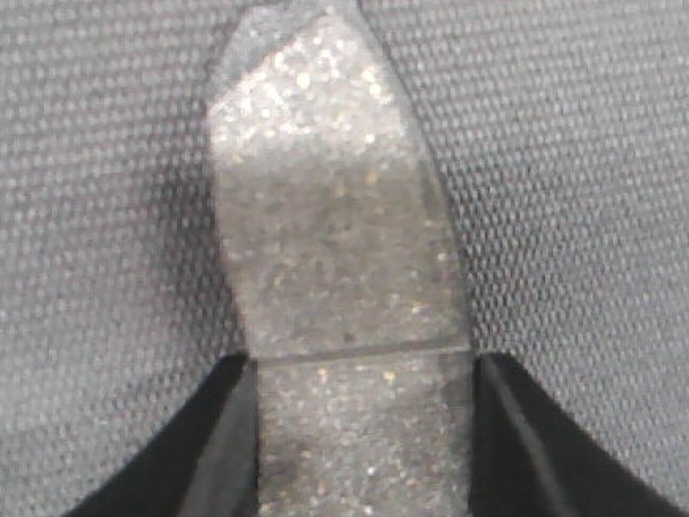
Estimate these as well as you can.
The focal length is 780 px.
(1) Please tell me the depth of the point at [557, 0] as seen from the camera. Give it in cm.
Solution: 13.5 cm
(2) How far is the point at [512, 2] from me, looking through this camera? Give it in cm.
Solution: 13.4 cm
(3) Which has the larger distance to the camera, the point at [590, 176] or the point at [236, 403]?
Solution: The point at [590, 176]
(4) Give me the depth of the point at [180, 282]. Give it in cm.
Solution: 13.0 cm
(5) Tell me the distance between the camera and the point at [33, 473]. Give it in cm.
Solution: 13.5 cm
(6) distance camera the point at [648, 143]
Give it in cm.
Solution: 14.2 cm
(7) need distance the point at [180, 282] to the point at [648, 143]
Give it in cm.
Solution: 8.8 cm
